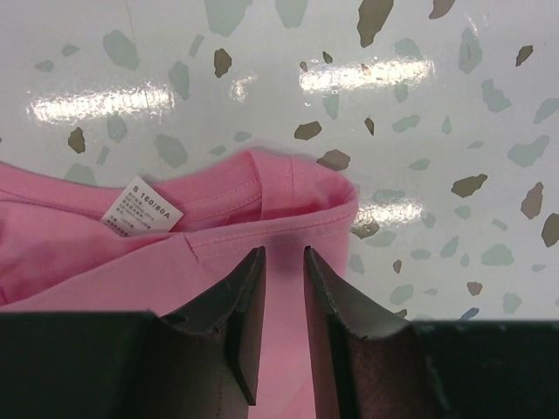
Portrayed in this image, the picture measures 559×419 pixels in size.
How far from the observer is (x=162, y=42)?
0.16 meters

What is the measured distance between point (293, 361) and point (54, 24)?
20.8 cm

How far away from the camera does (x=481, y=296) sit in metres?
0.21

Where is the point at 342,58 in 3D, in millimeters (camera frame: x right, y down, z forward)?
(27, -75, 163)

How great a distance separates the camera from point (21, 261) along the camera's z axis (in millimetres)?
179

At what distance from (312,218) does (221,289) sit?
0.254 ft

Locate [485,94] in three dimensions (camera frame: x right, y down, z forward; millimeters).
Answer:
(100, -61, 171)

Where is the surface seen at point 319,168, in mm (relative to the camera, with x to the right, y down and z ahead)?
(16, -23, 170)

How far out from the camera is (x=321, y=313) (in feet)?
0.29

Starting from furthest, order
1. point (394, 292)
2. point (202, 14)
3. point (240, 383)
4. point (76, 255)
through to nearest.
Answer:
point (394, 292), point (76, 255), point (202, 14), point (240, 383)

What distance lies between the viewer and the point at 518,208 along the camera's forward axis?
0.628 ft

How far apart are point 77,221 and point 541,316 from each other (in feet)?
0.92

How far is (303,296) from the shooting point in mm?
183

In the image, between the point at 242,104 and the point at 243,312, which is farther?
the point at 242,104

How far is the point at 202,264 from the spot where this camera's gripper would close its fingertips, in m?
0.05

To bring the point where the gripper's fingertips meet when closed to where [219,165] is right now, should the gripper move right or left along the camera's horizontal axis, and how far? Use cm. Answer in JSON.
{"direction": "left", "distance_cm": 3.3}

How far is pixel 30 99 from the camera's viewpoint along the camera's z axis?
0.16 m

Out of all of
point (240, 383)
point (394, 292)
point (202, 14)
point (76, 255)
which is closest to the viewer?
point (240, 383)

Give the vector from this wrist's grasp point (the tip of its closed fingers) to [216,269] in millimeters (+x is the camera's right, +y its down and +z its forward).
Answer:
(-34, 9, 22)

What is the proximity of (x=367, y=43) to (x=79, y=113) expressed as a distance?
0.14 meters

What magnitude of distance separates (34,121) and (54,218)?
4.8cm

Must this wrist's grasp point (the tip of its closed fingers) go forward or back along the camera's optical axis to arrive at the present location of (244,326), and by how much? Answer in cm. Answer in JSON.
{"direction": "back", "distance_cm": 6.0}

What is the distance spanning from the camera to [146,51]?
159mm

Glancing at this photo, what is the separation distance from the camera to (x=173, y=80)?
0.536ft

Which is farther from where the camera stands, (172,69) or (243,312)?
(172,69)

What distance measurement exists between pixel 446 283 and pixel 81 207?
0.21 metres
